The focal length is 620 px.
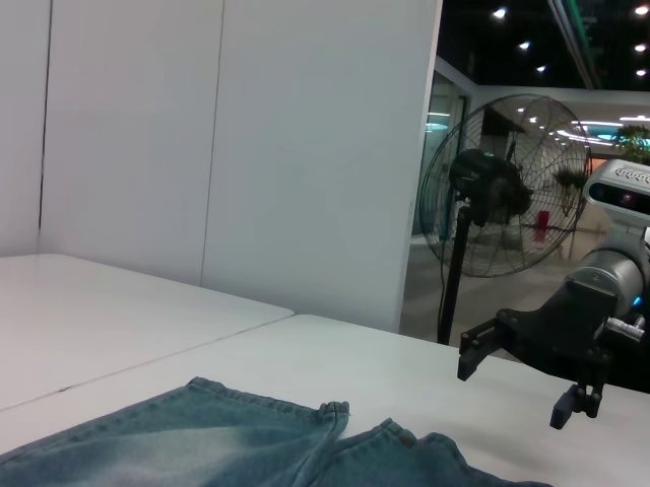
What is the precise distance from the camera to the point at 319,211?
1.072m

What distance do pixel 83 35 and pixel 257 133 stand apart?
0.430 metres

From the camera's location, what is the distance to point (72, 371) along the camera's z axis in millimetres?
655

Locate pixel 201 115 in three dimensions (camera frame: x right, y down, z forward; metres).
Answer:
(-0.216, -0.244, 1.153)

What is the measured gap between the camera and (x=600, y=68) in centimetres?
656.1

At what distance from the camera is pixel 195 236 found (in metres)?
1.178

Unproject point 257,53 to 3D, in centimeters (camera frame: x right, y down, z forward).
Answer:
(-10.7, -34.1, 109.5)

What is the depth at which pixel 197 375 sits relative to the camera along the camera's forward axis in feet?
2.229

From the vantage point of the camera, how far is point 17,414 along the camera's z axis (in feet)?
1.779

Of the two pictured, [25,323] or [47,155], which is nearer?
[25,323]

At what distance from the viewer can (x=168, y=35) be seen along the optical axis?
3.820 ft

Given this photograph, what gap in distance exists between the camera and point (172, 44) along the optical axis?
3.814 feet

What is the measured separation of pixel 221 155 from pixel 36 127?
1.355ft

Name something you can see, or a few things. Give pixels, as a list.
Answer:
- black pedestal fan [503, 188]

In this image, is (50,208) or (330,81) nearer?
(330,81)

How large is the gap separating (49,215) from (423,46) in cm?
83.1

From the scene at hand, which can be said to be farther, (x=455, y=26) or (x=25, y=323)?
(x=455, y=26)

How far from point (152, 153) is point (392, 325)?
0.567 m
